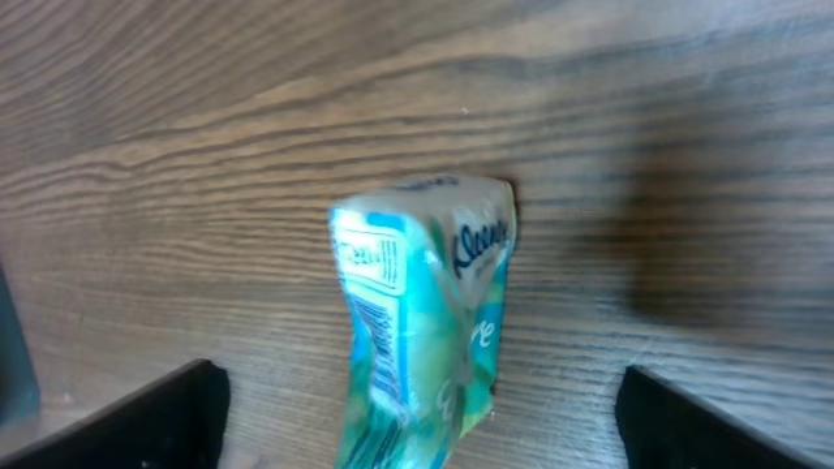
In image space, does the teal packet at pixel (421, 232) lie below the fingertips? No.
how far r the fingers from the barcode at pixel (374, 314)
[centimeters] Distance is 2 cm.
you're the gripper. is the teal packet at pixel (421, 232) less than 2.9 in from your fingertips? Yes
